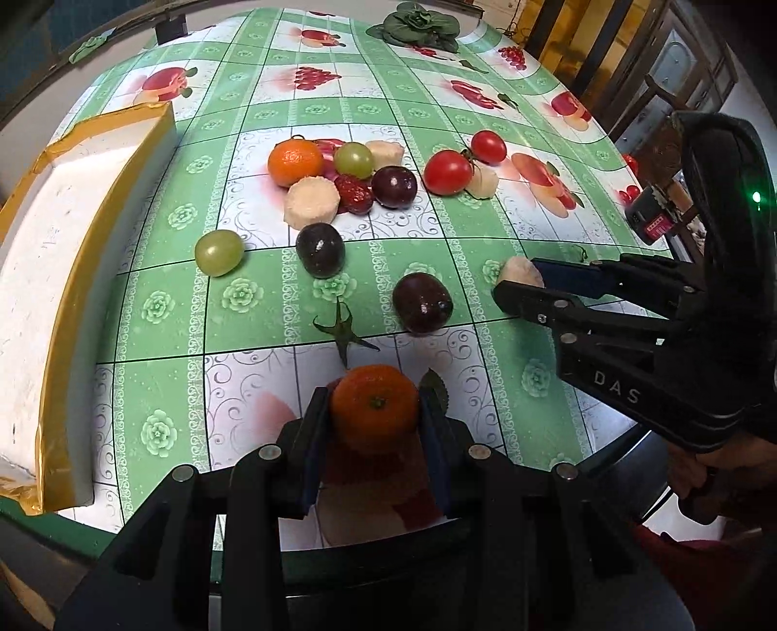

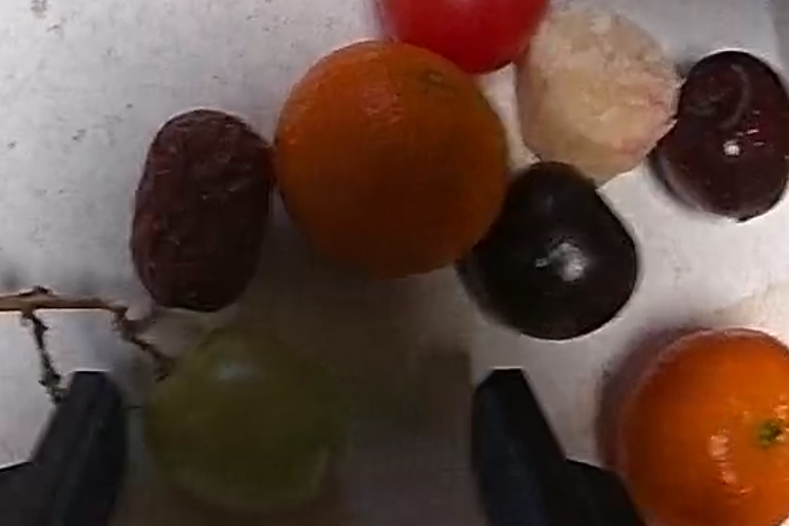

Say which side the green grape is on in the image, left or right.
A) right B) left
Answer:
B
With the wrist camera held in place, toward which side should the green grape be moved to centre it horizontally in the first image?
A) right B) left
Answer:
A
